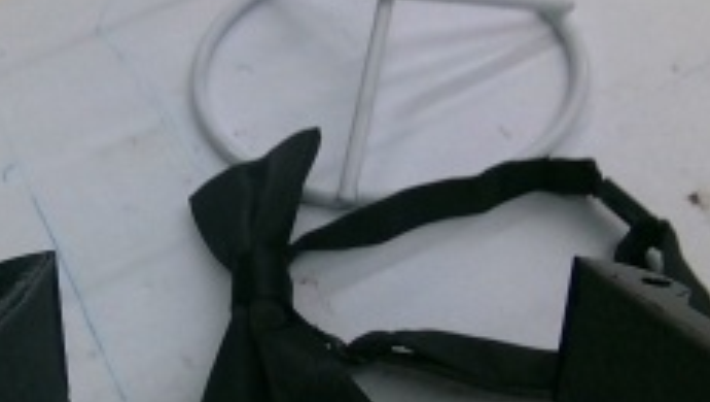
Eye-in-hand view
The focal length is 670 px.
**Along the viewing direction, how far away is the spot at pixel [560, 32]? Use mm.**
263 millimetres

**I'd like the distance from the camera to the spot at pixel [220, 344]. Use mm.**
179 millimetres

**Tell me which of the spot at pixel [659, 106] and the spot at pixel [371, 242] is more distant from the lens.**
the spot at pixel [659, 106]

